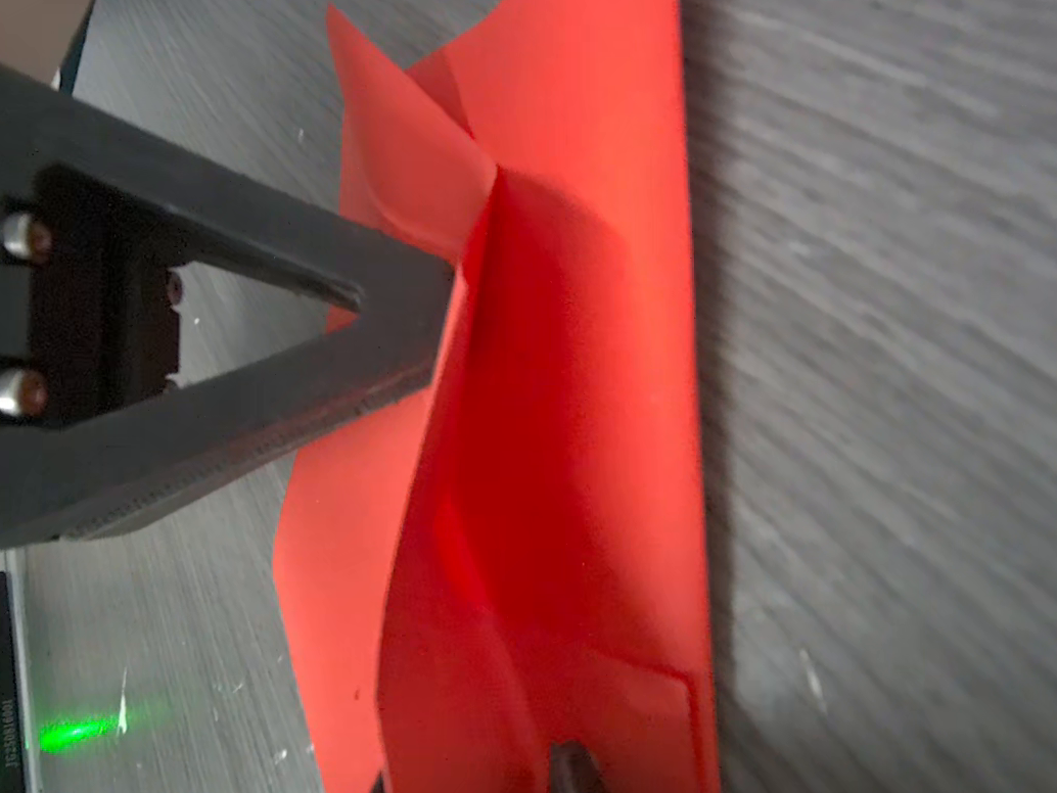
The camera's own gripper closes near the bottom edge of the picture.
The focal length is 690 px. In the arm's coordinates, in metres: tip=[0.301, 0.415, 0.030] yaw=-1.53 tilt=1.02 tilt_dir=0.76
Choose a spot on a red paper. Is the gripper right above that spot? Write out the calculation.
Red paper: at (536, 170)
Where the gripper would land: (537, 761)
Offset right in the picture ≈ 0.010 m
Offset up in the picture ≈ 0.082 m
Picture right, in the arm's axes = (cos(yaw), sin(yaw)) = (cos(-1.53), sin(-1.53)) = (0.041, -0.999)
Picture up, in the arm's axes = (-sin(yaw), cos(yaw)) = (0.999, 0.041)
Move = offset right × picture right + offset up × picture up = 0.010 × (0.041, -0.999) + 0.082 × (0.999, 0.041) = (0.082, -0.007) m
New position = tip + move = (0.301, 0.415) + (0.082, -0.007) = (0.383, 0.408) m
Distance to move = √(0.082² + (-0.007)²) = 0.082 m
Lined up (within 0.02 m)? 0.082 ≥ 0.02, so no
